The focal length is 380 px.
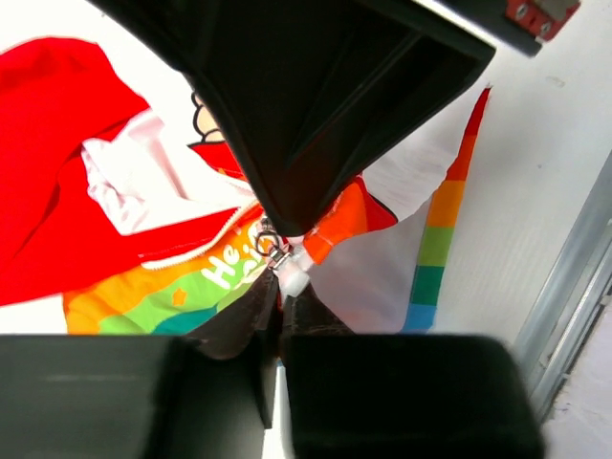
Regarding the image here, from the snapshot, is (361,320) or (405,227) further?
(405,227)

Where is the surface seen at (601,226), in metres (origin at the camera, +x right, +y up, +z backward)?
(0.230, 0.005, -0.282)

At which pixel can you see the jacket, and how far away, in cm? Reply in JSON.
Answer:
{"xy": [57, 220], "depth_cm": 36.6}

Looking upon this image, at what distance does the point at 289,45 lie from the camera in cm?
7.5

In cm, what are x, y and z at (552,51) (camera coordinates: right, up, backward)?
(20.0, 14.4, -29.3)

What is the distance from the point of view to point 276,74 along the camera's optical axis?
0.258 feet

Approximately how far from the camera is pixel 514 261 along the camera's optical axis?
11.59 inches

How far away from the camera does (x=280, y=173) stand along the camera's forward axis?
0.335 feet

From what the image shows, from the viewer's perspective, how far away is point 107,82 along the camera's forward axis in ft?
1.165

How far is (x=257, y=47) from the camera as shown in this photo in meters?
0.072

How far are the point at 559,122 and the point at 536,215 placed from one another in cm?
7.5

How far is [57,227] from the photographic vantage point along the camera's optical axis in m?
0.365

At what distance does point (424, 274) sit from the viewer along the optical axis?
0.307 m

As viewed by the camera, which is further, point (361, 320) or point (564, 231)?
point (564, 231)

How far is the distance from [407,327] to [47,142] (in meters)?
0.383

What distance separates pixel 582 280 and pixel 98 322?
411 millimetres

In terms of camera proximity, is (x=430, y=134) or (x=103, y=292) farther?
(x=103, y=292)
